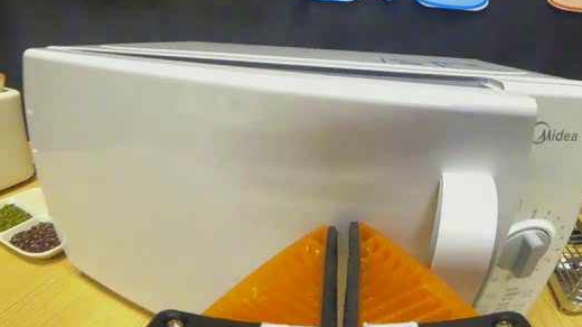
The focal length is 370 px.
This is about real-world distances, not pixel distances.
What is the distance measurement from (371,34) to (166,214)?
1.634 ft

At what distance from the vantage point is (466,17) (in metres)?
0.515

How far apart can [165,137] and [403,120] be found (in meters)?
0.107

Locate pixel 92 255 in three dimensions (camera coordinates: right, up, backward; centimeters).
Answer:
(-16.0, -9.4, -25.7)

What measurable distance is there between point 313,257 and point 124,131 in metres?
0.117

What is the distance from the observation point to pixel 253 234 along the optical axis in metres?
0.172

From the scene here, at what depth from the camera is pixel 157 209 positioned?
19.1 cm

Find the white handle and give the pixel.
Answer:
[463,222]

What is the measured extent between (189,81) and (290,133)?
0.167ft

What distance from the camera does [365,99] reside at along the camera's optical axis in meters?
0.129

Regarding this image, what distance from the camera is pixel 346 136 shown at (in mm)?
136

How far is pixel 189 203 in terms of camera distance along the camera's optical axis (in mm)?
178

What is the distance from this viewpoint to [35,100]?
20.7 cm

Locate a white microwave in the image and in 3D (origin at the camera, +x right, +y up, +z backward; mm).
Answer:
(294,169), at (1, -3, -149)

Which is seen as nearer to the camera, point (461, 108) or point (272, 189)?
point (461, 108)

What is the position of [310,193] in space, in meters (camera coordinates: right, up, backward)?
(0.008, -0.014, -0.152)

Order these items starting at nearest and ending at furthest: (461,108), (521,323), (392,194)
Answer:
(521,323), (461,108), (392,194)

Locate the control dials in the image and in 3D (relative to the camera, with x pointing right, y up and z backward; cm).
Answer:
(524,248), at (12.9, -6.5, -17.8)

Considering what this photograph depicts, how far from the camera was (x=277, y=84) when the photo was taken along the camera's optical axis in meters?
0.138

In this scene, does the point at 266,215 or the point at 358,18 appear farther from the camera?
the point at 358,18
